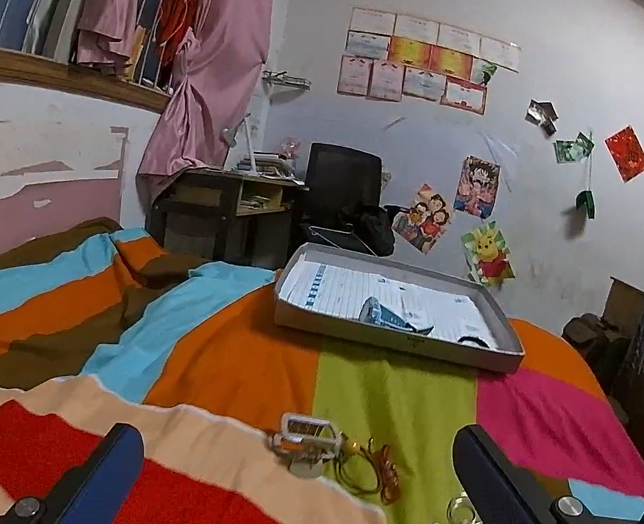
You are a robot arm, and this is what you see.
Between pixel (394, 473) and pixel (473, 112), which is at greater depth?
Pixel (473, 112)
Quick one: depth of pixel (299, 156)? A rough figure will do.
Approximately 90 inches
So how far away from us is pixel (146, 460) in this picture? A rough figure will do.
Approximately 10 inches
How far away does pixel (118, 149) sit from the point where this was shot? A rough figure will do.
Approximately 43 inches
In this picture, how far from the camera is pixel (366, 523)? A rough figure will do.
Approximately 10 inches
